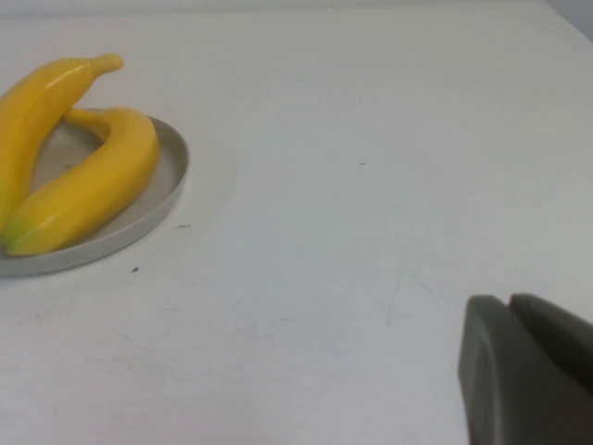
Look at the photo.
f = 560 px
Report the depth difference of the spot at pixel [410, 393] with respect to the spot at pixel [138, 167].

About -11.6 cm.

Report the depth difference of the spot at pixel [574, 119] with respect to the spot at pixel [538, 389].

About 40.3 cm.

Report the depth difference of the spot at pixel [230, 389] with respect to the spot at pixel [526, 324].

About 17.5 cm.

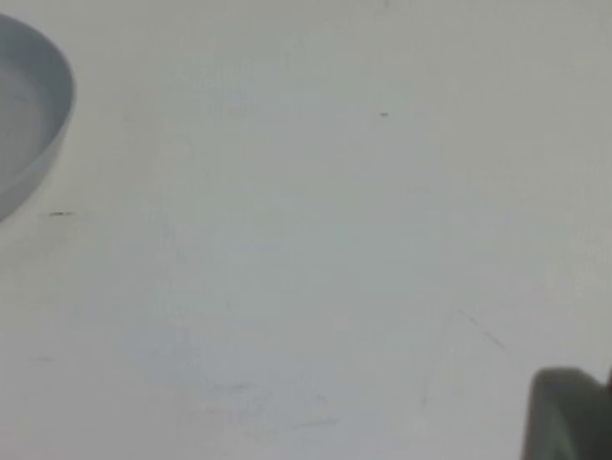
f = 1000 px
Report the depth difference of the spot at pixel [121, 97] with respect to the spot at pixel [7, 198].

About 7.6 cm.

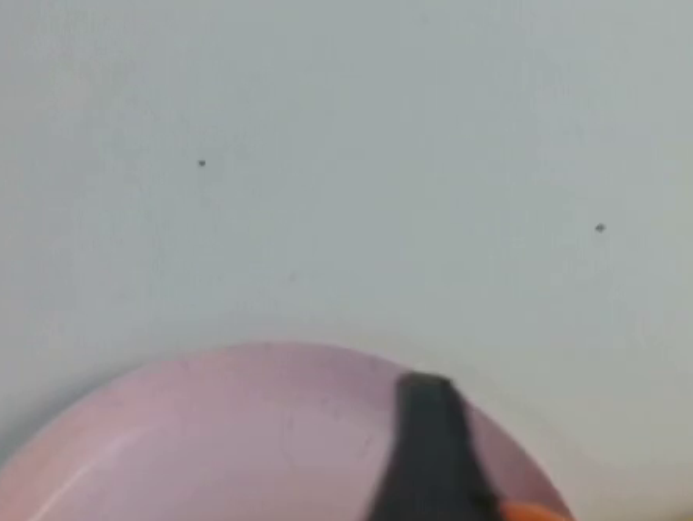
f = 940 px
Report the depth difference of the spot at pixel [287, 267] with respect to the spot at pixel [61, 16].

About -8.9 cm.

